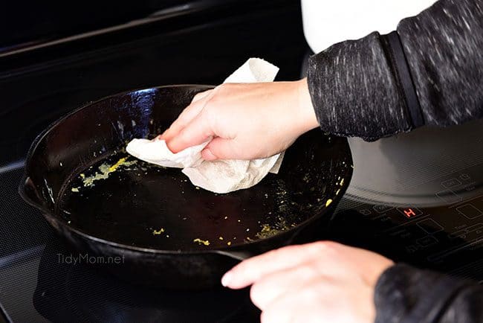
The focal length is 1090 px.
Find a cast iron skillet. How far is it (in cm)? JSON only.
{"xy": [169, 199], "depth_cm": 99.6}
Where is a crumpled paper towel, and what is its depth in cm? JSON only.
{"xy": [215, 168], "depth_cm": 101.6}
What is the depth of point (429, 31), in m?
0.899
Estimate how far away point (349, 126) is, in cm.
92.5
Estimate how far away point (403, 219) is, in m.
0.954
